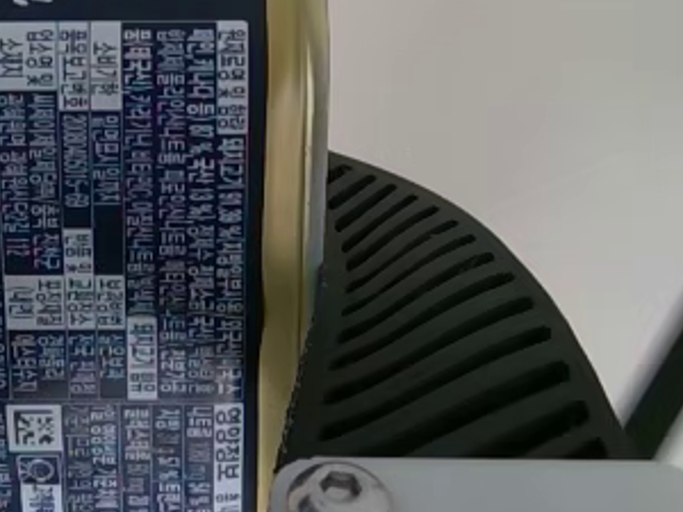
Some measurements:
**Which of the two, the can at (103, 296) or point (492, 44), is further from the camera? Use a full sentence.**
Of the can at (103, 296) and point (492, 44), the one farther from the camera is point (492, 44).

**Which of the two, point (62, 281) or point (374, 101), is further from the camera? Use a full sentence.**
Of point (62, 281) and point (374, 101), the one farther from the camera is point (374, 101).

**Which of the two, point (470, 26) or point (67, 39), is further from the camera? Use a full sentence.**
Of point (470, 26) and point (67, 39), the one farther from the camera is point (470, 26).

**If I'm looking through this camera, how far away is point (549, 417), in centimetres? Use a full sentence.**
In this image, the depth of point (549, 417) is roughly 8.4 centimeters.

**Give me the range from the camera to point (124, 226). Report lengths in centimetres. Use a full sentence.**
Relative to the camera, point (124, 226) sits at a depth of 9.8 centimeters.

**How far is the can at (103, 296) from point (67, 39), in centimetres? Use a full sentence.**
The straight-line distance between the can at (103, 296) and point (67, 39) is 2.9 centimeters.

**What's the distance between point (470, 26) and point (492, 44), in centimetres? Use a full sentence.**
The 3D distance between point (470, 26) and point (492, 44) comes to 0.8 centimeters.

